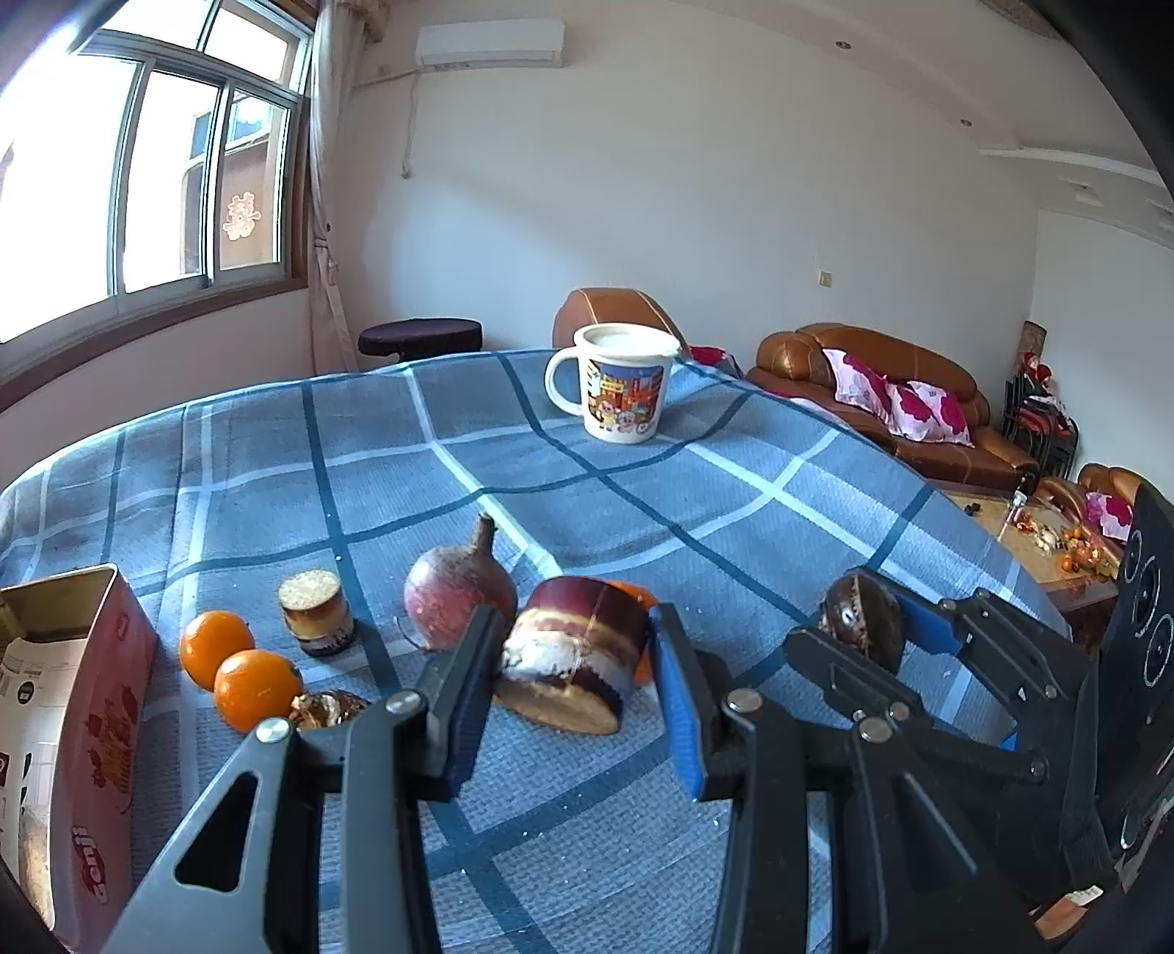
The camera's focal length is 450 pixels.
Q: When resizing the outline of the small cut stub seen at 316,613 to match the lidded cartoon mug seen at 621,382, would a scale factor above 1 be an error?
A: No.
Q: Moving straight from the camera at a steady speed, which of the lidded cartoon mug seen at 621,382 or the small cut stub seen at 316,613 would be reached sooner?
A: The small cut stub.
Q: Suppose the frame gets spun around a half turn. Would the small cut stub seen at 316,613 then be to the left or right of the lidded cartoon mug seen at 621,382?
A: Right.
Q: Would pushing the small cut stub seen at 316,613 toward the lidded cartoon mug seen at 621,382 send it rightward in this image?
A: Yes.
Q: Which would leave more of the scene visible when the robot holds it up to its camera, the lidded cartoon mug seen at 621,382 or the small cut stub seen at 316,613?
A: The small cut stub.
